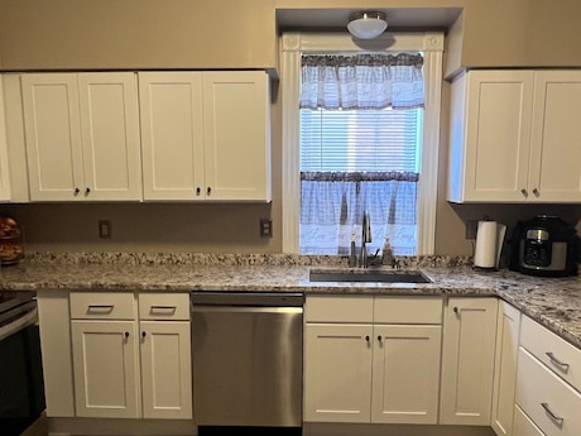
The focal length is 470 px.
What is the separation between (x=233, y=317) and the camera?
2.52 m

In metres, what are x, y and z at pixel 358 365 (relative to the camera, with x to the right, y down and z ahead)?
(0.37, 0.81, 2.52)

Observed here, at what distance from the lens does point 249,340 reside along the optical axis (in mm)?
2522

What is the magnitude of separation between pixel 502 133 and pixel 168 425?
2558 mm

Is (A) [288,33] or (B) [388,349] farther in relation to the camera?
(A) [288,33]

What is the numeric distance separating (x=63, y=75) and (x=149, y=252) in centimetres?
117

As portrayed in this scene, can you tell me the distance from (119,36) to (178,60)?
0.36 meters

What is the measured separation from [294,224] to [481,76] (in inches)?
56.2

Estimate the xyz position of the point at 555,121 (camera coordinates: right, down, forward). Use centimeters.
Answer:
(150, -54, 266)

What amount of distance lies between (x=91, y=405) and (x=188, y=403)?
21.9 inches

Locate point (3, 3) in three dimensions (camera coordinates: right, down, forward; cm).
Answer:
(-163, -122, 278)

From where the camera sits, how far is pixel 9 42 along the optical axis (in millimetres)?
2783

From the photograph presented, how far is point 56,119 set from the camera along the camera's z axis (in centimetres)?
282

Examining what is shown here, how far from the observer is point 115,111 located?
2.79m

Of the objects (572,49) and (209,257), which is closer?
(572,49)

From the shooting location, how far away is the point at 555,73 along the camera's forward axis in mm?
2639

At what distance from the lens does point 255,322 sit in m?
2.51

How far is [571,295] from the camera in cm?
228

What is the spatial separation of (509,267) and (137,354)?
90.7 inches

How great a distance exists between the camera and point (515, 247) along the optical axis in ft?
9.35

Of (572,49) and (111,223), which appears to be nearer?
(572,49)
